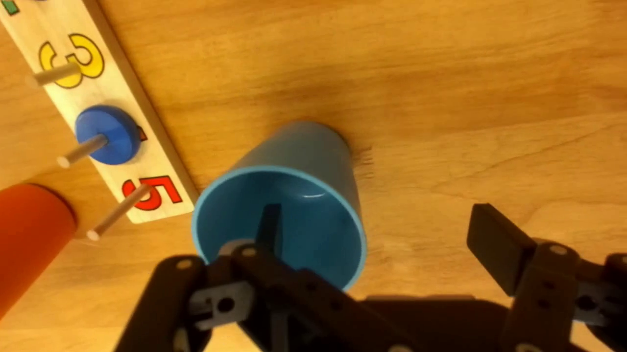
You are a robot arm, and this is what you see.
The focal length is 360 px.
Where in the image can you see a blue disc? (108, 136)
